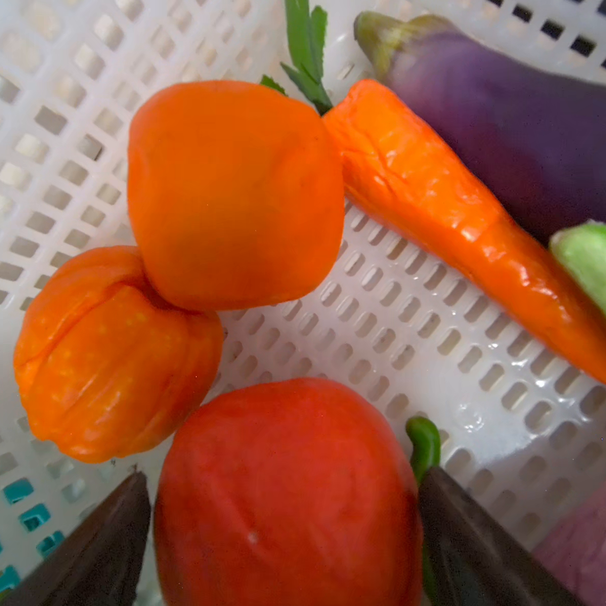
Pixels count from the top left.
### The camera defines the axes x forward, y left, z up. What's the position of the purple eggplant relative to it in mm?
(95, -81, 40)

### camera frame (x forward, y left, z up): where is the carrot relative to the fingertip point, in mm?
(19, -63, 70)

